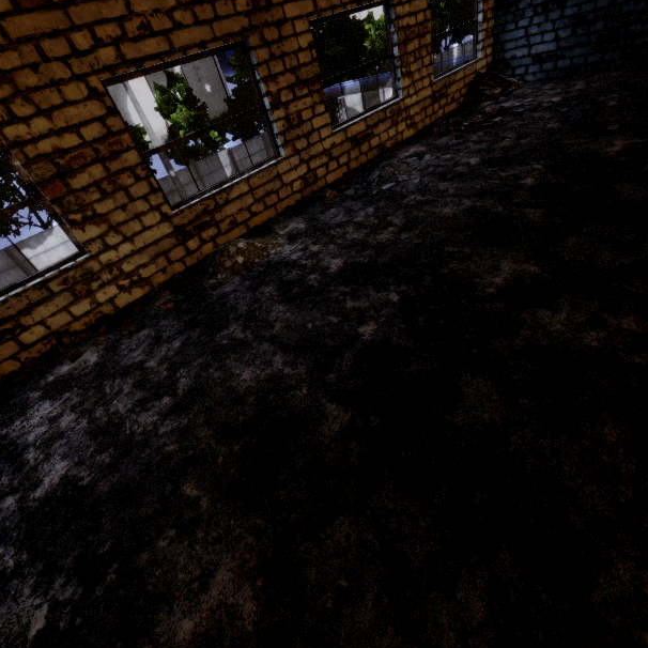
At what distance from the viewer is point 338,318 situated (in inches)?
177

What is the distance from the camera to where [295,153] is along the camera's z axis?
7970 mm

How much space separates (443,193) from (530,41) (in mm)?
9133

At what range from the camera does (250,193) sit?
7.51 metres

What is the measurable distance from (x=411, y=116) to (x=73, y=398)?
35.8ft

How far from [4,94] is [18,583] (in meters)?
5.84

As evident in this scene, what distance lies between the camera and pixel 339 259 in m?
5.72

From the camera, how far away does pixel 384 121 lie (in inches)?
377

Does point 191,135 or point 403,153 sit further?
point 403,153

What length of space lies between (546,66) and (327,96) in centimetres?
1404

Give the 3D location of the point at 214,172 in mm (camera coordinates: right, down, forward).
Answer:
(-7692, -10627, 24191)

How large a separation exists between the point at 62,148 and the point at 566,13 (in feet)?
45.7

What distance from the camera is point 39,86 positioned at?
4860 millimetres

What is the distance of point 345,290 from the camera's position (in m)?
4.96

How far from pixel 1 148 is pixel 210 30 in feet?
12.7

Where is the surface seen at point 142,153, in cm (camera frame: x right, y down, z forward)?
(-318, -299, 605)

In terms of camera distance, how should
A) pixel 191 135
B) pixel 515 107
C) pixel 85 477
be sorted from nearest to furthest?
pixel 85 477 → pixel 191 135 → pixel 515 107

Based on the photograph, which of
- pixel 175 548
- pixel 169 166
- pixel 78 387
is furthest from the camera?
pixel 169 166

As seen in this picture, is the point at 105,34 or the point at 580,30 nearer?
the point at 105,34

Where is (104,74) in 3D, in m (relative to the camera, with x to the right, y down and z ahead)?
(-3.36, -3.82, 5.29)

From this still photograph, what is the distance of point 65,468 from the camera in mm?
3713

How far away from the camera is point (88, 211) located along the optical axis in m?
5.67

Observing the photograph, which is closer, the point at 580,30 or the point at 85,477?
the point at 85,477
